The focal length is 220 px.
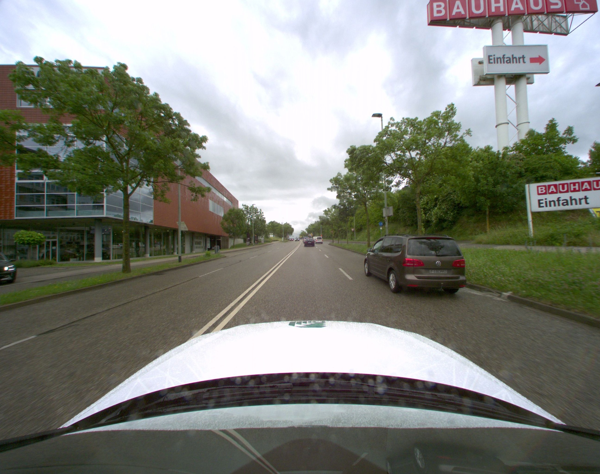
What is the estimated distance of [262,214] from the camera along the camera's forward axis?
60079 millimetres

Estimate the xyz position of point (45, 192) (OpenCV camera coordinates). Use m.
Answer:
(-22.75, -3.74, 19.77)

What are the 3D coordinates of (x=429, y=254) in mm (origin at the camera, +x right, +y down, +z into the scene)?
(3025, 442, 5403)

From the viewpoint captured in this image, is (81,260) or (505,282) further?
(81,260)

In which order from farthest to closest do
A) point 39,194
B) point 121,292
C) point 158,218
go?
point 158,218
point 39,194
point 121,292

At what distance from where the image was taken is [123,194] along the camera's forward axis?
38.1 feet

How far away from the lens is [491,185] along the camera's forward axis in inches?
747

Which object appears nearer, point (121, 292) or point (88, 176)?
point (121, 292)

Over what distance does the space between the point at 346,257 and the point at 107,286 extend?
532 inches

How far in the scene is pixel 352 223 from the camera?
60.0 meters

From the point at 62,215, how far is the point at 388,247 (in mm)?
28688

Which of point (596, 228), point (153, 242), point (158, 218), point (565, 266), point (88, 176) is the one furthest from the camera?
point (153, 242)

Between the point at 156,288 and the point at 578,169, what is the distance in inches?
1308

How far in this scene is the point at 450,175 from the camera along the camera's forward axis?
477 inches

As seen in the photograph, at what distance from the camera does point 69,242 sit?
29484mm

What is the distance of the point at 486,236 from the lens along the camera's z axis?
14.6m

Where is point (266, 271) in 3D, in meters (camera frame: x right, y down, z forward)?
(-1.78, 1.64, 10.53)

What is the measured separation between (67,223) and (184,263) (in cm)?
1837

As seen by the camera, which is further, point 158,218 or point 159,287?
point 158,218

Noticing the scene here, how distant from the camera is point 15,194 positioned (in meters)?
19.7

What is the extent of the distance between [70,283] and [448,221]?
2998cm

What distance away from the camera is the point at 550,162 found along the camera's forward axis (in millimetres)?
19355

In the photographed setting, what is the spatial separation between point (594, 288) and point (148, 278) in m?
14.5
